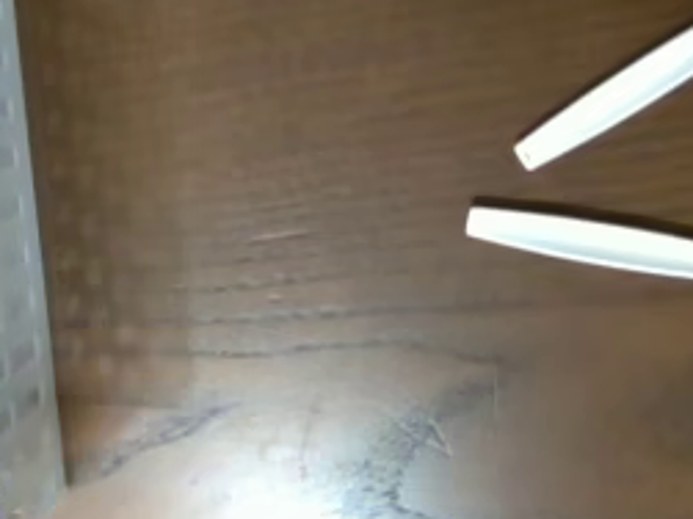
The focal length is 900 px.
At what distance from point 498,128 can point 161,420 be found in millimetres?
131

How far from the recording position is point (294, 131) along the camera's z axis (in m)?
0.253

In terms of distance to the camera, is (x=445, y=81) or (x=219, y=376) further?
(x=219, y=376)

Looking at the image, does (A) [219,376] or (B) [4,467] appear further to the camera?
(A) [219,376]

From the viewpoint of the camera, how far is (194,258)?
263 millimetres

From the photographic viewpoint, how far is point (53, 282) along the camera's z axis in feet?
0.883

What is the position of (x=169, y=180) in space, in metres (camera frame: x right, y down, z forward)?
(-0.050, -0.023, 0.260)

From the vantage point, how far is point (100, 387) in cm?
27.3

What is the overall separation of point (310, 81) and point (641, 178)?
0.315 feet

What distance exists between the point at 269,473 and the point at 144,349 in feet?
0.170

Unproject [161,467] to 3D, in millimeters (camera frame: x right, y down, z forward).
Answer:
(-55, 62, 275)

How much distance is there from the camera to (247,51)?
0.823 ft

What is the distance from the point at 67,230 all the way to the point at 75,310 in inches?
0.94

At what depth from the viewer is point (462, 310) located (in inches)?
10.08

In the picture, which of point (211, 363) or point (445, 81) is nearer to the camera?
point (445, 81)

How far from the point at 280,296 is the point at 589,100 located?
0.339 ft

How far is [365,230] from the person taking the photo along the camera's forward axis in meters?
0.255

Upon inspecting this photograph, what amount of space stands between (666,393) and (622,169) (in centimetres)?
6.5

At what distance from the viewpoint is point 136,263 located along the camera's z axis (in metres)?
0.265

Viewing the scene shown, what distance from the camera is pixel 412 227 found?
9.99 inches

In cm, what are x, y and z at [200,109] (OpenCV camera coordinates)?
(-4.1, -4.3, 25.5)
